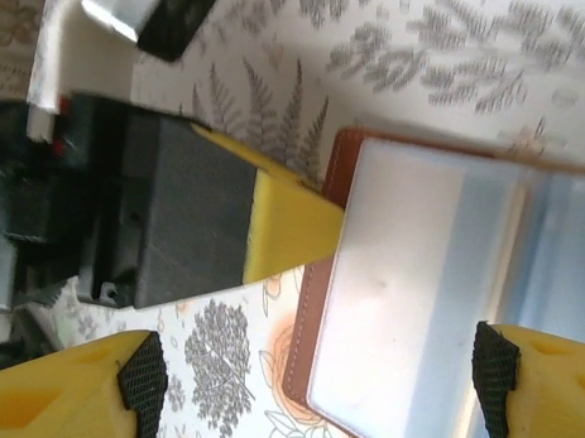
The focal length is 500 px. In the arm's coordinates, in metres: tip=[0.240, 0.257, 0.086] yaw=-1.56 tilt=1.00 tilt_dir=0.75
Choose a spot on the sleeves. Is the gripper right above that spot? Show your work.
Sleeves: at (423, 301)
Going straight down, the gripper lands at: (482, 325)
Error right in the image ≈ -0.019 m
Error up in the image ≈ 0.006 m
Image right, in the arm's axes = (cos(yaw), sin(yaw)) = (cos(-1.56), sin(-1.56)) = (0.011, -1.000)
Image up, in the arm's axes = (-sin(yaw), cos(yaw)) = (1.000, 0.011)
Move = error right × image right + error up × image up = -0.019 × (0.011, -1.000) + 0.006 × (1.000, 0.011) = (0.006, 0.019) m
Goal = tip + move = (0.240, 0.257) + (0.006, 0.019) = (0.246, 0.276) m
Distance to move = √(0.006² + 0.019²) = 0.01992 m
Lined up (within 0.02 m)? 0.01992 < 0.02, so yes
